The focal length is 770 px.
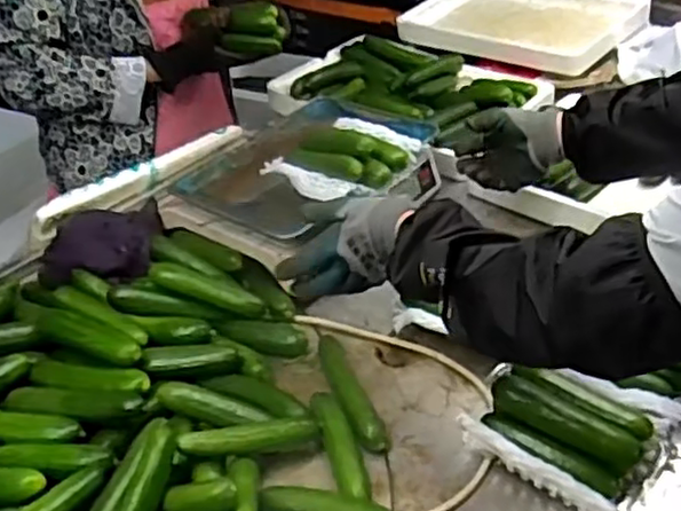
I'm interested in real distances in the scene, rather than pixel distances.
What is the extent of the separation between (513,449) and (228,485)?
0.256m

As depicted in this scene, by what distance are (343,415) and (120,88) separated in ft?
2.112

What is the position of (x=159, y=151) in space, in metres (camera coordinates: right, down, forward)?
(-0.299, -0.172, 1.276)

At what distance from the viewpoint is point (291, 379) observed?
87.5 cm

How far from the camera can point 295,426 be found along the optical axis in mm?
769

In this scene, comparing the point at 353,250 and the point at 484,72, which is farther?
the point at 484,72

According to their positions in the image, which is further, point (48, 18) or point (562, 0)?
point (562, 0)

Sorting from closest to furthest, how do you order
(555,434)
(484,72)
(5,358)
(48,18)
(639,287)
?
(639,287) < (555,434) < (5,358) < (48,18) < (484,72)

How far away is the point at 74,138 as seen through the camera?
121.2cm

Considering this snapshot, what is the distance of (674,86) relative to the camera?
85.8 cm

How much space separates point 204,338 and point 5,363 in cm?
21.7

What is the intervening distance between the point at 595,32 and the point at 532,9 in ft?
0.687

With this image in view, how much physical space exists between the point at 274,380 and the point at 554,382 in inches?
12.03

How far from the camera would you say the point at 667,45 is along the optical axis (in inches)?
53.56

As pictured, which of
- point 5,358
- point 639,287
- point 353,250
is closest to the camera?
point 639,287

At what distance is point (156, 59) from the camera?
46.33 inches

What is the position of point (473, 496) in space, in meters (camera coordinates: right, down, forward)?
(0.125, 0.227, 0.729)

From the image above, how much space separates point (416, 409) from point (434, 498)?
112 mm

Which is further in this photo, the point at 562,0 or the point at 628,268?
the point at 562,0

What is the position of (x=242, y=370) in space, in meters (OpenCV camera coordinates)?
(-0.109, 0.128, 0.862)

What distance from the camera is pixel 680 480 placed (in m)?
0.719

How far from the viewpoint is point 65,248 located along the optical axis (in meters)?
0.975

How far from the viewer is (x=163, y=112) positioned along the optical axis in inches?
49.42
